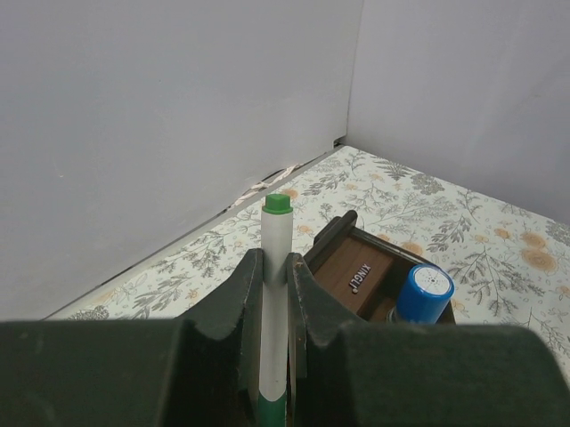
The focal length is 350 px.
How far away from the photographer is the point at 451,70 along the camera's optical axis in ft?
1.821

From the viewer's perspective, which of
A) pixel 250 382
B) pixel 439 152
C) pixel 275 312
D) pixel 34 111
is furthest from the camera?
pixel 439 152

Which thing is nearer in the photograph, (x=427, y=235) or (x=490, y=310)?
(x=490, y=310)

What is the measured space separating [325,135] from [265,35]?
0.865 feet

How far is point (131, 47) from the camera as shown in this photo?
1.135 ft

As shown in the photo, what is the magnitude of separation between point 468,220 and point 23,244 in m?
0.556

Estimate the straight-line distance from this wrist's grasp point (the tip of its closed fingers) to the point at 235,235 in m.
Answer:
0.330

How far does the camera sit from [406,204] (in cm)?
53.6

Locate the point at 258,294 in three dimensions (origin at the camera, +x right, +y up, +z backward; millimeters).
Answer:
(-6, -25, -113)

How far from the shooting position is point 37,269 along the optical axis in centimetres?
36.5

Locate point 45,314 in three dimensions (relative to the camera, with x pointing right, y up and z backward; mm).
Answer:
(-261, -110, -388)

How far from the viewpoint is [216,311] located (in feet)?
0.271

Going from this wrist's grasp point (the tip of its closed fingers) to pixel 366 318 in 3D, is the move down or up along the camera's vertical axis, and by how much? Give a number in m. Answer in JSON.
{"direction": "down", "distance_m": 0.054}

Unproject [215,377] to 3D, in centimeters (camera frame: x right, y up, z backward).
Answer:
(-0.9, -2.4, -5.1)

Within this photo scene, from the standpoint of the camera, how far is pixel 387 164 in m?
0.636

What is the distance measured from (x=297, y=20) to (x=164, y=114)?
0.250 meters

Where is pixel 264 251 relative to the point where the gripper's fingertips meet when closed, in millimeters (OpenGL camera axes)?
(-4, 4, 8)

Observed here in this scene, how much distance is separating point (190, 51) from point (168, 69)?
35mm

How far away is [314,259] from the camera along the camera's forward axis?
0.795ft

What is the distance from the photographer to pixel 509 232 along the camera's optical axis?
0.485 meters

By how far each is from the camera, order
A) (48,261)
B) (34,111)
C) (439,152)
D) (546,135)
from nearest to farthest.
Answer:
(34,111), (48,261), (546,135), (439,152)

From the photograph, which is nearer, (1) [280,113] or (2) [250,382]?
(2) [250,382]

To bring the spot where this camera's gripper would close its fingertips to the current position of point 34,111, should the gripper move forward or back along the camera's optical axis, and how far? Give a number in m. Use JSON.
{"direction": "forward", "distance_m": 0.157}

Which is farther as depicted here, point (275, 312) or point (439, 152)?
point (439, 152)

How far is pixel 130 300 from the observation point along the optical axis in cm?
38.4

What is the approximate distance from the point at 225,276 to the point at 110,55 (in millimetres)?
260

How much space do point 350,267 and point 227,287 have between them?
16.3 centimetres
